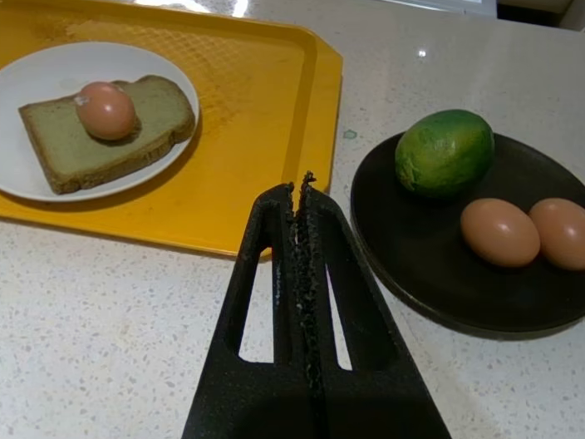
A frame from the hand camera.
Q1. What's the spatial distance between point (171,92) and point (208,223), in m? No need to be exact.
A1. 0.13 meters

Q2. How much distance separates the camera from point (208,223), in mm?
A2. 418 millimeters

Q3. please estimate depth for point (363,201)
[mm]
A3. 431 millimeters

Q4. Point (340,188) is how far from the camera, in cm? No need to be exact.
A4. 46 centimeters

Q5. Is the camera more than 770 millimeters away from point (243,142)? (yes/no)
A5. no

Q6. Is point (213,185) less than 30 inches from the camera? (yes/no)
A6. yes

